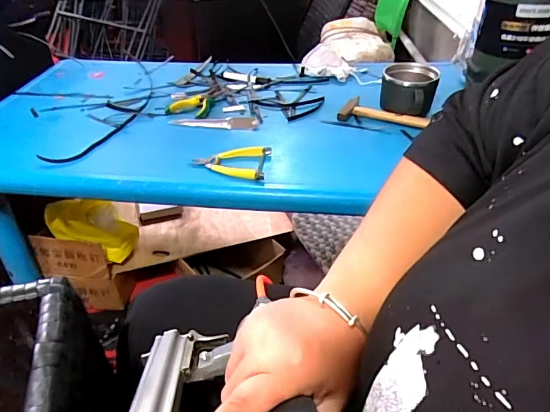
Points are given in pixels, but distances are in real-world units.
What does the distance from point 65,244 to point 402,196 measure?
837 mm

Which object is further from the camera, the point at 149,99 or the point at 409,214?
the point at 149,99

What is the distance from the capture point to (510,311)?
177 mm

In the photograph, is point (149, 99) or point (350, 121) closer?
point (350, 121)

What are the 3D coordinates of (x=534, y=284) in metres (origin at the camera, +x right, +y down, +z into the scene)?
(0.107, 0.032, 0.174)

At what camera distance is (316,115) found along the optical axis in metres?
0.867

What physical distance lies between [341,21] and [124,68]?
128.5 centimetres

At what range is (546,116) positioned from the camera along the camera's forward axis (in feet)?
0.854

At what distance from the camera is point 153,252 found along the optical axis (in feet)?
3.513

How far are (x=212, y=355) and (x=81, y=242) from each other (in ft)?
2.382

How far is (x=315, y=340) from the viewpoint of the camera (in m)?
0.253

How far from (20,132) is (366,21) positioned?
5.867 feet

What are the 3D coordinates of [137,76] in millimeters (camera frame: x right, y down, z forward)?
(-368, -347, 1066)

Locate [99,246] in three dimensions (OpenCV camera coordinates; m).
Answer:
(-0.420, 0.096, 0.951)

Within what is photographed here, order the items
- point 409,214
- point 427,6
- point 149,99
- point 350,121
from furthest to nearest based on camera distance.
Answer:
point 427,6
point 149,99
point 350,121
point 409,214

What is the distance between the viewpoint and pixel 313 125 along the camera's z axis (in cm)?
83.6

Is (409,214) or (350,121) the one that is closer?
(409,214)

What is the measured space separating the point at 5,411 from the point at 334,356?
37.8 centimetres

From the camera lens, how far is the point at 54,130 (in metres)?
0.809

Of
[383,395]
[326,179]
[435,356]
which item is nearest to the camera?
[435,356]

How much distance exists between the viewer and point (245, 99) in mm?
935

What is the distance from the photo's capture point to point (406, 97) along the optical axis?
0.806 meters

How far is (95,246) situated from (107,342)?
0.252 m
